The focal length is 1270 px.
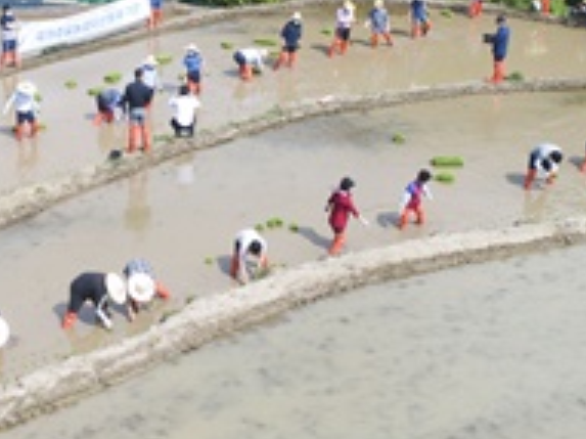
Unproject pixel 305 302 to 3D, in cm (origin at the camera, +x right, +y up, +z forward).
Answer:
(14, -111, 1719)

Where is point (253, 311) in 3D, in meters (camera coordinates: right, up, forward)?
(-0.53, -1.19, 16.49)

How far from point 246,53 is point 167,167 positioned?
5.95 meters

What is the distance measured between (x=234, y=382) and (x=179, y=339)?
94 cm

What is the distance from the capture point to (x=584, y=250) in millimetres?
19667

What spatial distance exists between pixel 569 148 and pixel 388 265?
23.2ft

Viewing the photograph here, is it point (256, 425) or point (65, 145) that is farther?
point (65, 145)

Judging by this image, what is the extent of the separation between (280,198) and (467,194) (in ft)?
10.3

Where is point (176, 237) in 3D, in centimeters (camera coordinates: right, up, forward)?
(-175, -28, 1899)

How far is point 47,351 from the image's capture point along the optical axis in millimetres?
15432

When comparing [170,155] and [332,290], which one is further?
[170,155]

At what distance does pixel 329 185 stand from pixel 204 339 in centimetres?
595

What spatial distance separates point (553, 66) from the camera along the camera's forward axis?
29.5 m

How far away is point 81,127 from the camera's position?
23.6 metres

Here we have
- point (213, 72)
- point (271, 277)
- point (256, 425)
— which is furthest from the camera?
point (213, 72)

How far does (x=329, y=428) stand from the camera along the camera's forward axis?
47.0 ft

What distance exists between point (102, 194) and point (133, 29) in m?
11.1

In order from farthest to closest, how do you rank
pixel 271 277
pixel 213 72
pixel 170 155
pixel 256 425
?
1. pixel 213 72
2. pixel 170 155
3. pixel 271 277
4. pixel 256 425

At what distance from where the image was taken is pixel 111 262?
18.0 m

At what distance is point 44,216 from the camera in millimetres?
19491

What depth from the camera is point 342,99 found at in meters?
25.1

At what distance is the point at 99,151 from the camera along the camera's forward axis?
73.1ft

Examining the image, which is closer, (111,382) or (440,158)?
(111,382)
